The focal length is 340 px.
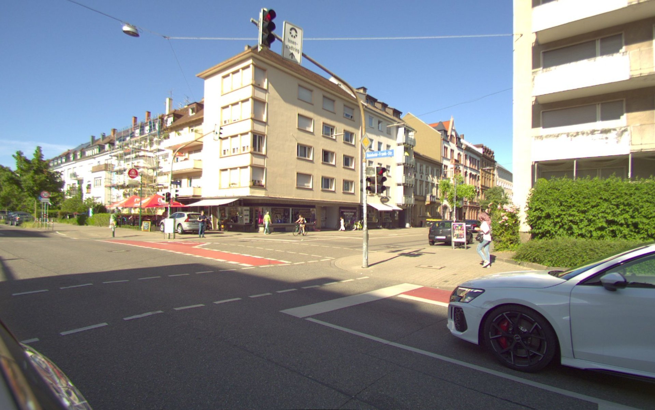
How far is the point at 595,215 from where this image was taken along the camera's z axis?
10.9m

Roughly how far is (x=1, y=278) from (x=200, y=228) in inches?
590

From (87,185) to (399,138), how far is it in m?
53.5

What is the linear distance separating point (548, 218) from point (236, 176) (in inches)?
927

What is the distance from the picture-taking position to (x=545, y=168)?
1571 cm

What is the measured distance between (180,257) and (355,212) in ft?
95.0

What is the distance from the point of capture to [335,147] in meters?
37.1

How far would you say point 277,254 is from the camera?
560 inches

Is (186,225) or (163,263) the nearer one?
(163,263)

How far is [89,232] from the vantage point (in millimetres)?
29136

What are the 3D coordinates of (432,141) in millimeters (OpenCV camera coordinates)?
(19961, -10994, 61571)

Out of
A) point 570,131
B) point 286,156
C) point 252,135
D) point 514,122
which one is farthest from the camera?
point 286,156

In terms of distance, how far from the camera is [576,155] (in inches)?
539

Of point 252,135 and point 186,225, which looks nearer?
point 186,225

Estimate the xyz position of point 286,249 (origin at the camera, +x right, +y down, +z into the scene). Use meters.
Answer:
(-1.69, 2.11, 16.07)

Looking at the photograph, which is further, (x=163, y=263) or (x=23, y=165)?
(x=23, y=165)

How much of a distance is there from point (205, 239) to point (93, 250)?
8966mm

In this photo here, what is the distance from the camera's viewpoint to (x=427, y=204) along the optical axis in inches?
2151

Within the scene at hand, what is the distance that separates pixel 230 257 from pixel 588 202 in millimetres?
12417

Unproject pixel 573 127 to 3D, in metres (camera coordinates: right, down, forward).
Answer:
(11.17, -3.31, 15.12)

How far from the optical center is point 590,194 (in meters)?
11.3

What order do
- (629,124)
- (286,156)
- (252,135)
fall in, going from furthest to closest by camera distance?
1. (286,156)
2. (252,135)
3. (629,124)

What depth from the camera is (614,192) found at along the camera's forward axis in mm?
10850
